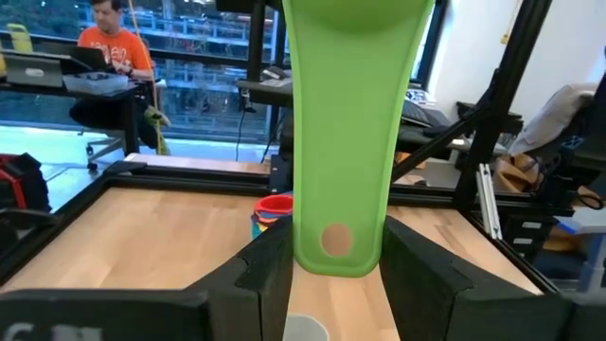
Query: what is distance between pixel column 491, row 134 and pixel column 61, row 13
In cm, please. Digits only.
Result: 355.0
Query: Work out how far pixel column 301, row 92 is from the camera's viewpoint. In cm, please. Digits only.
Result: 9.2
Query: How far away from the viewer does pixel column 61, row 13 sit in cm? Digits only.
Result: 269.0
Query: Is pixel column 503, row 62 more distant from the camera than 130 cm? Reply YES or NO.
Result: NO.
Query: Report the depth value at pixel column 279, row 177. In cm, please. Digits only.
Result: 63.5
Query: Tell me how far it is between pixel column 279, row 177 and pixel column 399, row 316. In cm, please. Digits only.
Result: 55.7
